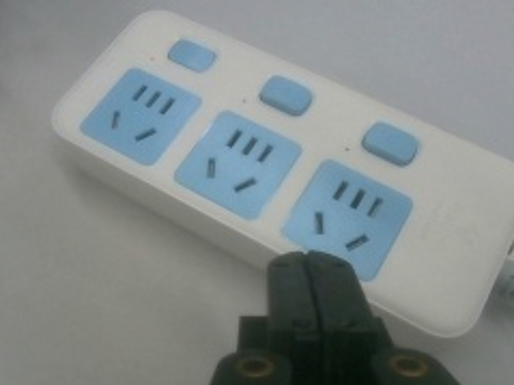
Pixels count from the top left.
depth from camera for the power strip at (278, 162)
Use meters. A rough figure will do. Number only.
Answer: 0.16
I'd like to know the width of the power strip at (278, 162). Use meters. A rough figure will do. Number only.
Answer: 0.07
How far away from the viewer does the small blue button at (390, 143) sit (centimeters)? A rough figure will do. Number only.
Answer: 16
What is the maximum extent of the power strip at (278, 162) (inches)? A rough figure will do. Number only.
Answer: 6
